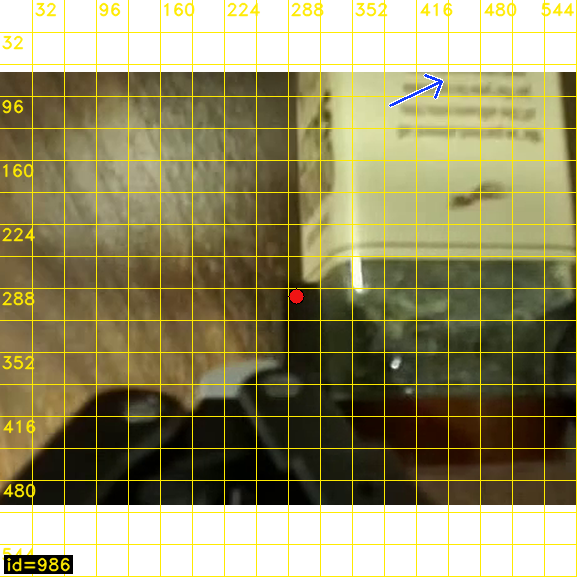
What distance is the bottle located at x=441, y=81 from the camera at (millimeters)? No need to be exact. approximately 154 millimetres
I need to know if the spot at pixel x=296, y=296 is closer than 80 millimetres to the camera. nope
